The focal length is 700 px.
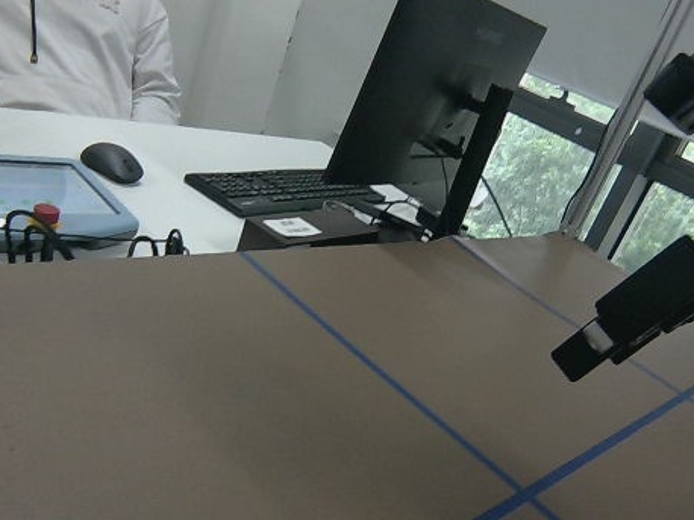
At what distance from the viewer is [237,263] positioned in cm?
74.8

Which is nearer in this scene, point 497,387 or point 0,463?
point 0,463

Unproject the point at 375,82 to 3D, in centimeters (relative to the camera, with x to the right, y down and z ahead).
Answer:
(3.8, -24.1, 96.3)

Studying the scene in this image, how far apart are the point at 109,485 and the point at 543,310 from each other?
0.655 metres

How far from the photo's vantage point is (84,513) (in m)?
0.398

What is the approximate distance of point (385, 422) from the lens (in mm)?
578

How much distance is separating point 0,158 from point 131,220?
21.1 centimetres

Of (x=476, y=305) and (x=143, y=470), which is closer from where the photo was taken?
(x=143, y=470)

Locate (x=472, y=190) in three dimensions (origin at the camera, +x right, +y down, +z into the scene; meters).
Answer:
(0.210, -0.117, 1.180)

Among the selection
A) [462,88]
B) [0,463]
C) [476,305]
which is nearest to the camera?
[0,463]

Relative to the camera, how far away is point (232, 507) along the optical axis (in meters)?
0.439

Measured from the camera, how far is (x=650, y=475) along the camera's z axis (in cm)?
64.6

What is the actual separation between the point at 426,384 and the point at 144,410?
27.2 centimetres

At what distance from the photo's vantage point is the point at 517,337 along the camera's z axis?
82.7cm

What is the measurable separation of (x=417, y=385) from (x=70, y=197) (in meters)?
0.549

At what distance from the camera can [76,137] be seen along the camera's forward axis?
1.232 meters

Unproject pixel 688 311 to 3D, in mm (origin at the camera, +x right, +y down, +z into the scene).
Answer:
(174, 26, 352)

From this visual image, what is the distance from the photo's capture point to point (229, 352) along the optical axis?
0.592 metres

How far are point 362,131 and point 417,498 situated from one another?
611 millimetres

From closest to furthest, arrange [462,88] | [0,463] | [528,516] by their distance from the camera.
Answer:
[0,463], [528,516], [462,88]

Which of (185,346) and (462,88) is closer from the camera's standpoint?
(185,346)

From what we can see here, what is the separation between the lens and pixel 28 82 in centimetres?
151.9

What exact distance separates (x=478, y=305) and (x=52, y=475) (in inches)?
22.57
